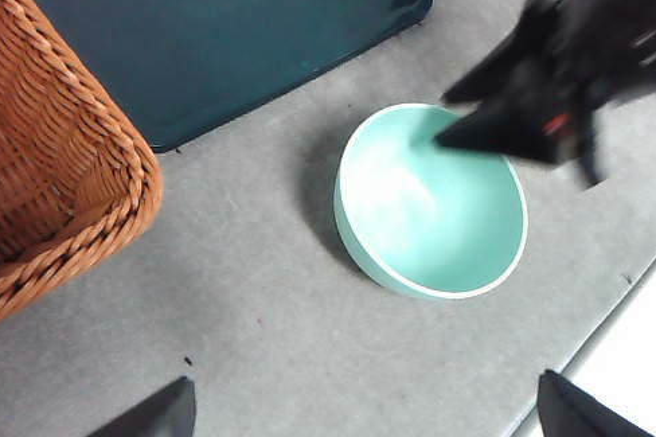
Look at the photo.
Prompt: Where does the basket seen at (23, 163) sit laterally compared with the fingertips? Measure in centimetres.
Response: With respect to the gripper tips, the lateral displacement of the basket is 18 cm left.

Prompt: Teleop check — nudging the hand 20 cm forward, would it still be short of the dark tray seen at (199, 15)? Answer yes or no.
Response: Yes.

Prompt: In the wrist camera image, what side-to-side and up-down translation aligns the tool tip with the dark tray? Measure in centimetres.
Response: The in-plane displacement between the gripper axis and the dark tray amounts to 11 cm left and 7 cm up.

Prompt: I need to line up with the bowl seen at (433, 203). How far sideways? Measure in centimetres.
Response: To be in line with the bowl, the fingertips should slide 4 cm right.

Prompt: What's the approach-axis offset to the basket from the fingertips? Measure in centimetres.
Response: Ignoring sideways offset, the basket is ahead of the fingertips along the gripper's axis by 20 cm.

Prompt: Advance the TCP 10 cm along its approach direction: would it remain short of the bowl? Answer yes or no.
Response: Yes.

